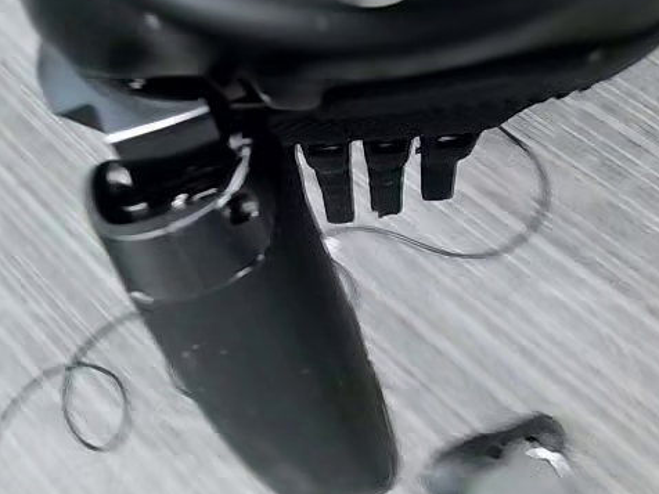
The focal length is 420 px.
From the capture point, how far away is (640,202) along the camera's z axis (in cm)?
57.5

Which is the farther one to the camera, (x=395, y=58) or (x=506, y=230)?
(x=506, y=230)

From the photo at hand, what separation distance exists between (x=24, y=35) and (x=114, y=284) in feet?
1.770

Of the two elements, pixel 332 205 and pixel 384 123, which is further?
pixel 332 205

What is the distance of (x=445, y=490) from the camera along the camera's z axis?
1.878ft

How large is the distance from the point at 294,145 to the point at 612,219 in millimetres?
639

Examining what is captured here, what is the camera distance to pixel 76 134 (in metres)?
0.764

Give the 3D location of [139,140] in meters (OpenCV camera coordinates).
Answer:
(-0.028, -0.016, 0.062)

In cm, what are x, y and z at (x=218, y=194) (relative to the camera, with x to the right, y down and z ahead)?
(-1.7, -0.8, 6.2)

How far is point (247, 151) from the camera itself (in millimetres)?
65

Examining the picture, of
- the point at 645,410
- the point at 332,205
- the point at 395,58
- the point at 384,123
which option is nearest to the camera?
the point at 395,58

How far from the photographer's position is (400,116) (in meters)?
0.068

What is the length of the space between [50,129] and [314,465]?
897 mm

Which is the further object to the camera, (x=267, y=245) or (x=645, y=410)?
(x=645, y=410)

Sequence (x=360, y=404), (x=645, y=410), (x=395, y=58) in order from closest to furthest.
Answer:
(x=395, y=58)
(x=360, y=404)
(x=645, y=410)

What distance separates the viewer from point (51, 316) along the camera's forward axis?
28.63 inches

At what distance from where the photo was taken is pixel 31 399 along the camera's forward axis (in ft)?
2.340

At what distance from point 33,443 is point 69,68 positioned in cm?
86.4

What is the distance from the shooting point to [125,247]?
0.062 m

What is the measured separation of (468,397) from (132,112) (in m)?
0.618

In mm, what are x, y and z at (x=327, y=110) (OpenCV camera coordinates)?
(0, -21, 62)

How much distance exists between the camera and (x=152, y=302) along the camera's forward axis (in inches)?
2.63

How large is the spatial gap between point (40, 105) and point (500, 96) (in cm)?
95.4
